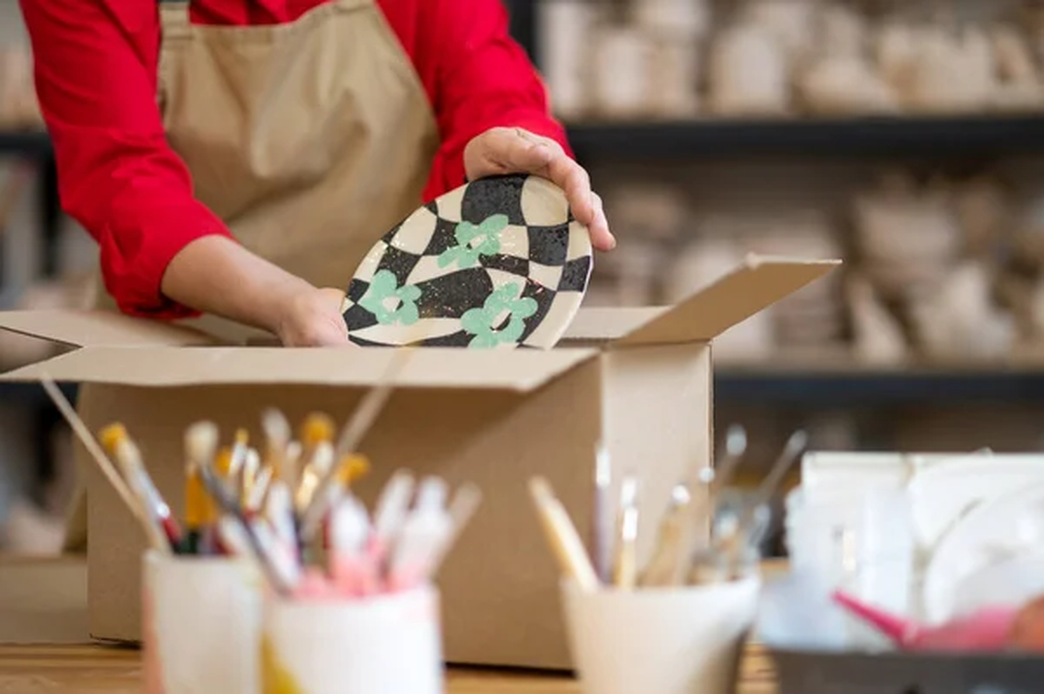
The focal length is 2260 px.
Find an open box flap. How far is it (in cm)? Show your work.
Position in the image: (729, 300)
Opposite edges: (615, 343), (839, 261)
Size in the image = sqrt((839 - 615)^2 + (343 - 261)^2) = 239 px
Physical size: about 15.2 cm
Distance = focal length * physical size / size in the image = 2260 * 15.2 / 239 = 143.7 cm
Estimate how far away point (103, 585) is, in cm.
158.2
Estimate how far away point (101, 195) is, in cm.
184.9
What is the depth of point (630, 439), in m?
1.473
